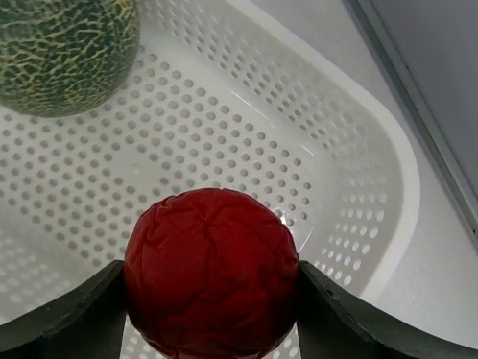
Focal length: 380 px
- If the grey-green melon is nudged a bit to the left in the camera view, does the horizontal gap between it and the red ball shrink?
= no
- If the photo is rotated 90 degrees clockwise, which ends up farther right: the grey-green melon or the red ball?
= the grey-green melon
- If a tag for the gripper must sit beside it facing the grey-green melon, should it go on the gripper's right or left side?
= left
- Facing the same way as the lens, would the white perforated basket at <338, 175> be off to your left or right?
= right
